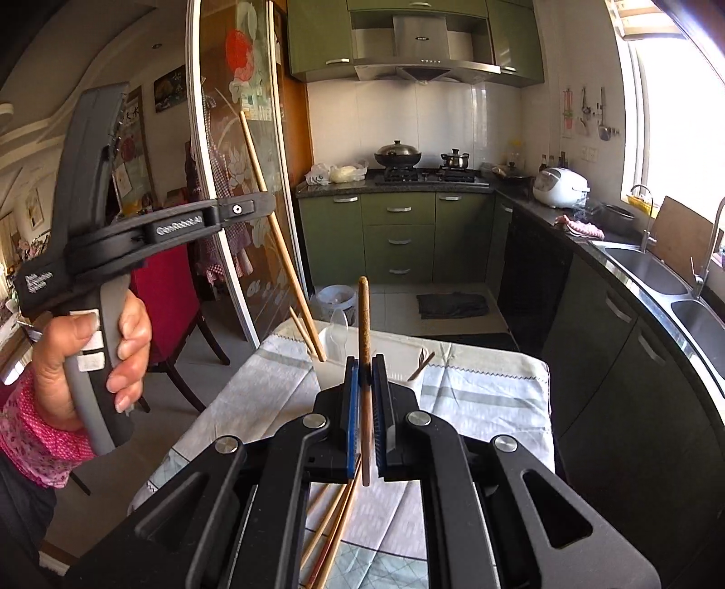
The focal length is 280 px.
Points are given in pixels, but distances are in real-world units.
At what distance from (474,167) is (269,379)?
7.054ft

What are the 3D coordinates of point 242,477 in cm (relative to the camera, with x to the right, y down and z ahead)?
(-3.4, 5.1, 6.3)

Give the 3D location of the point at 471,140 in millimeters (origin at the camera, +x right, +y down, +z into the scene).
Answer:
(875, -1242, 1807)

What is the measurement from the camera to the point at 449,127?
177.5 centimetres

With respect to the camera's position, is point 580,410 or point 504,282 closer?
point 580,410

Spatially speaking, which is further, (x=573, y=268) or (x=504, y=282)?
(x=504, y=282)

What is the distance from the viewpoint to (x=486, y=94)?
1580mm

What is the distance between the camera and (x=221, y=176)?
2.881 ft

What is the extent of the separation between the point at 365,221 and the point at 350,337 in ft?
4.816

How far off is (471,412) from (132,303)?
1.521 feet

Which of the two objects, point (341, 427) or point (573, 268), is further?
point (573, 268)

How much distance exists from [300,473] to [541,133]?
228.4 cm

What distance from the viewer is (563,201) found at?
1.085 m

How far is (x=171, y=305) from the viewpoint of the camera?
3.358 feet

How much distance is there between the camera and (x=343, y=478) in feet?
0.219

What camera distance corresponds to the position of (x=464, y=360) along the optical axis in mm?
506

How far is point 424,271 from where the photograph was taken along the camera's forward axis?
1.911 m

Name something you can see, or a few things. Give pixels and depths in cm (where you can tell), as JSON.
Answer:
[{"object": "glass sliding door", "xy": [235, 181]}, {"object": "white spoon", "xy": [339, 322]}, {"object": "pale patterned cloth", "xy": [476, 407], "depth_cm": 41.3}, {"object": "darker brown chopstick", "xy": [364, 335]}, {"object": "red chair", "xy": [168, 308], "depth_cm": 100.2}]
